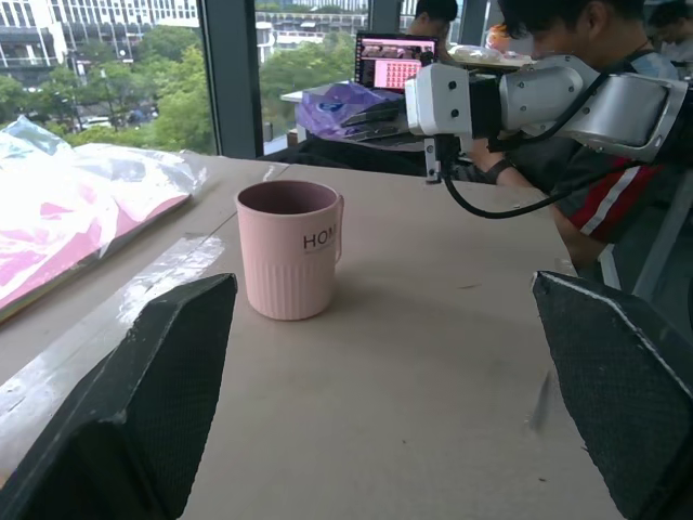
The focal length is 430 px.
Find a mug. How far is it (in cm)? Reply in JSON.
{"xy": [289, 219], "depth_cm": 31.4}
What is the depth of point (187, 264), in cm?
43.4
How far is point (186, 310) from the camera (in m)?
0.07
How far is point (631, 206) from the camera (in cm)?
79.5
